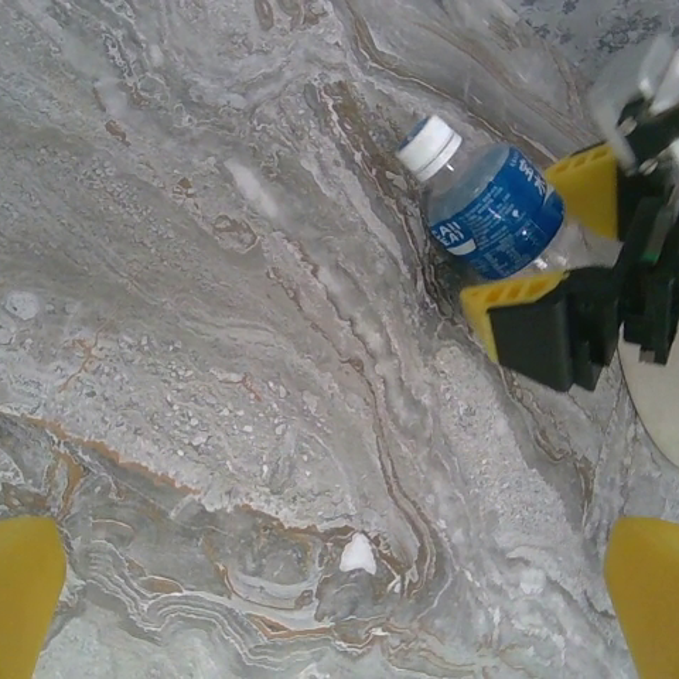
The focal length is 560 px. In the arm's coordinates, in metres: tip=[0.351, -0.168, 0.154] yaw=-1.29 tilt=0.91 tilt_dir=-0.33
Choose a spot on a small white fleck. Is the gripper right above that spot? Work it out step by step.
Small white fleck: pixel (357, 555)
Where the gripper would land: (109, 515)
Gap right in the picture ≈ 0.114 m
Gap up in the picture ≈ -0.020 m
Picture right, in the arm's axes = (cos(yaw), sin(yaw)) = (cos(-1.29), sin(-1.29)) = (0.277, -0.961)
Picture up, in the arm's axes = (-sin(yaw), cos(yaw)) = (0.961, 0.277)
Move = gap right × picture right + gap up × picture up = 0.114 × (0.277, -0.961) + (-0.020) × (0.961, 0.277) = (0.012, -0.115) m
New position = tip + move = (0.351, -0.168) + (0.012, -0.115) = (0.363, -0.283) m
Length of the move = √(0.012² + (-0.115)²) = 0.116 m
Lined up (within 0.02 m)? 0.116 ≥ 0.02, so no
